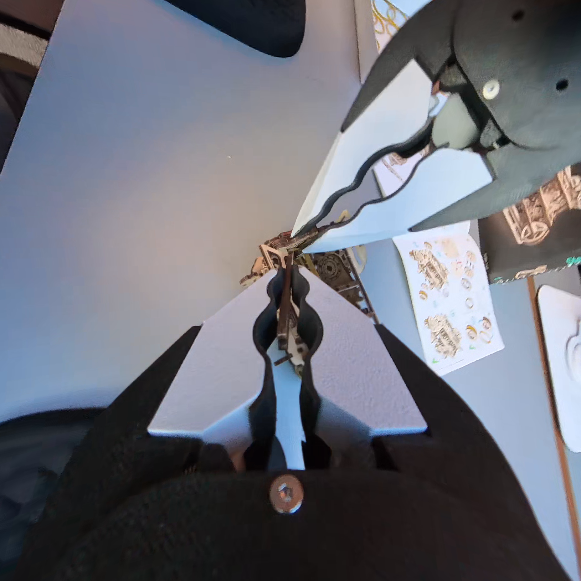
camera-to-spot at pixel (102, 212) distance	8 inches
camera-to-white instruction booklet at (449, 303) distance	13 inches
camera-to-spot at pixel (455, 287) distance	13 inches
camera-to-spot at pixel (335, 369) distance	3 inches
camera-to-spot at pixel (412, 215) distance	6 inches
camera-to-spot at pixel (475, 313) distance	14 inches
the spot at pixel (480, 499) z-depth	2 inches
